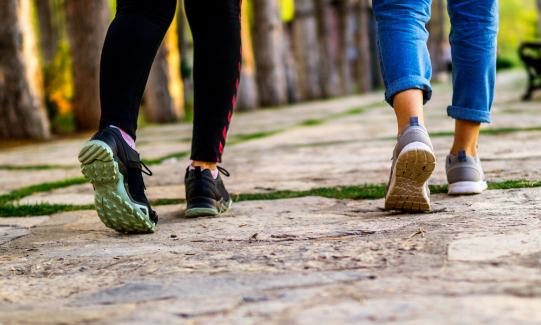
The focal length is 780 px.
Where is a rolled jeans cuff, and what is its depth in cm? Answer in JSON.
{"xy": [468, 114], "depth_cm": 167.7}
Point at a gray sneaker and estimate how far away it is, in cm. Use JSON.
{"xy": [411, 170], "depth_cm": 141.2}
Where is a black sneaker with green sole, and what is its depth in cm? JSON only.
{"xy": [117, 182], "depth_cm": 140.8}
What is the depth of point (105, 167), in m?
1.384
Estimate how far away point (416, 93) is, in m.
1.460
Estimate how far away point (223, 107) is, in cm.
160.5
